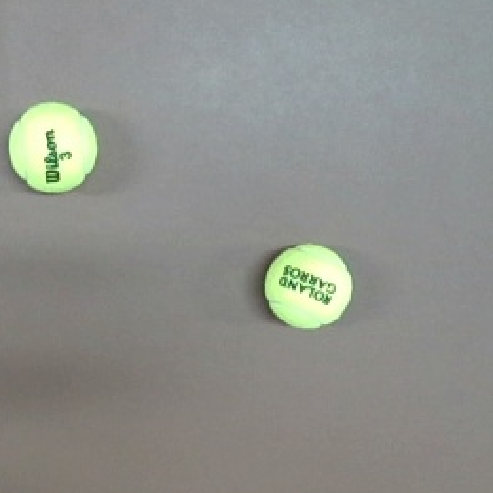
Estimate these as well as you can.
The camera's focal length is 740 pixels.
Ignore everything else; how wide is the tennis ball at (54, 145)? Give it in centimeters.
6.5 cm
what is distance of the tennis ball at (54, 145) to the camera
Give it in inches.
21.6 in
